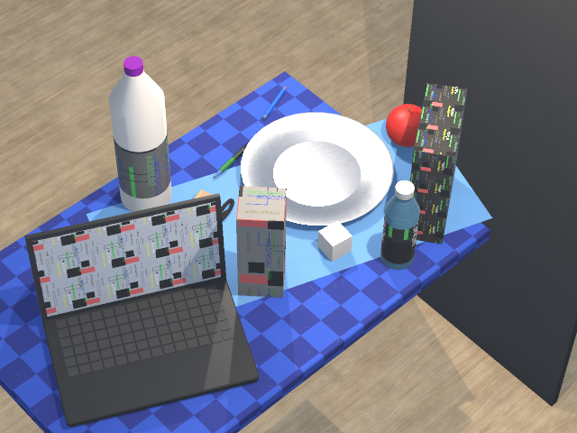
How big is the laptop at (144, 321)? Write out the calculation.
Real size ≈ 29.4 cm
Endpoints: (121, 215), (163, 404)
Size in the image = √((163 - 121)² + (404 - 215)²) = 194 px
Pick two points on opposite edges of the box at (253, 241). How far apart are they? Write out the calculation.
Real size ≈ 7.5 cm
Endpoints: (236, 241), (284, 242)
Size in the image = √((284 - 236)² + (242 - 241)²) = 48 px
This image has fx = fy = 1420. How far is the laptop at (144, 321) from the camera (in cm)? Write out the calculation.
Distance = focal length × real size / size in the image = 1420 × 29.4 / 194 = 215.2 cm
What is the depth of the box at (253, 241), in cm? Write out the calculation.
Distance = focal length × real size / size in the image = 1420 × 7.5 / 48 = 221.9 cm
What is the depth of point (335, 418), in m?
3.224
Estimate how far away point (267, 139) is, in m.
2.504
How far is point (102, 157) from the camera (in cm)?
373.4
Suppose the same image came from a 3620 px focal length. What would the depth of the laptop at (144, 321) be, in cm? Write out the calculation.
Distance = focal length × real size / size in the image = 3620 × 29.4 / 194 = 548.6 cm
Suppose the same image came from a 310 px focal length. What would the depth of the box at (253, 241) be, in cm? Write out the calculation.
Distance = focal length × real size / size in the image = 310 × 7.5 / 48 = 48.4 cm
